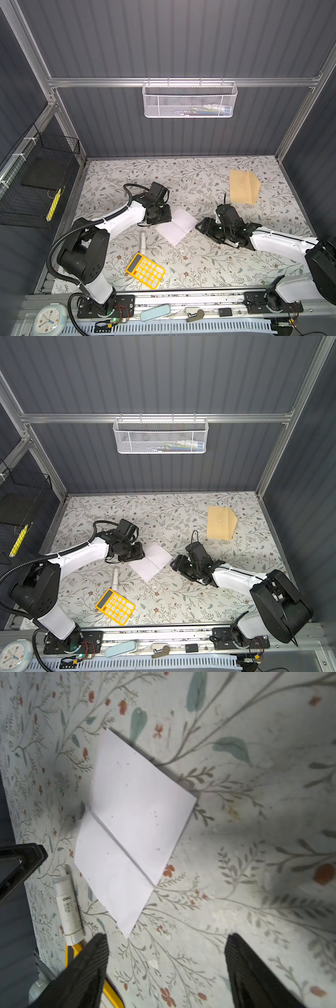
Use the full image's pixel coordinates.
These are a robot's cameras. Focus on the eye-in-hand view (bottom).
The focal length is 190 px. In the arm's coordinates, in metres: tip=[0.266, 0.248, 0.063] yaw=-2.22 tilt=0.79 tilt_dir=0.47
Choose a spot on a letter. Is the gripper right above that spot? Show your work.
Letter: pixel (132, 826)
Spot straight below the gripper: (215, 903)
Offset right in the picture ≈ -0.086 m
Offset up in the picture ≈ 0.045 m
Picture right, in the arm's axes = (cos(yaw), sin(yaw)) = (cos(-2.22), sin(-2.22)) = (-0.605, -0.797)
Picture up, in the arm's axes = (-sin(yaw), cos(yaw)) = (0.797, -0.605)
Move = offset right * picture right + offset up * picture up = -0.086 * (-0.605, -0.797) + 0.045 * (0.797, -0.605) = (0.088, 0.041) m
Goal = tip + move = (0.266, 0.248) + (0.088, 0.041) = (0.354, 0.289) m
Length of the move = sqrt(0.088^2 + 0.041^2) = 0.097 m
Lined up (within 0.02 m)? 0.097 >= 0.02, so no
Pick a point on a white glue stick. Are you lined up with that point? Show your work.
White glue stick: pixel (69, 907)
Spot straight below the gripper: (215, 903)
Offset right in the picture ≈ -0.229 m
Offset up in the picture ≈ -0.077 m
Picture right, in the arm's axes = (cos(yaw), sin(yaw)) = (cos(-2.22), sin(-2.22)) = (-0.605, -0.797)
Picture up, in the arm's axes = (-sin(yaw), cos(yaw)) = (0.797, -0.605)
Move = offset right * picture right + offset up * picture up = -0.229 * (-0.605, -0.797) + (-0.077) * (0.797, -0.605) = (0.077, 0.229) m
Goal = tip + move = (0.266, 0.248) + (0.077, 0.229) = (0.343, 0.477) m
Length of the move = sqrt(0.077^2 + 0.229^2) = 0.242 m
Lined up (within 0.02 m)? 0.242 >= 0.02, so no
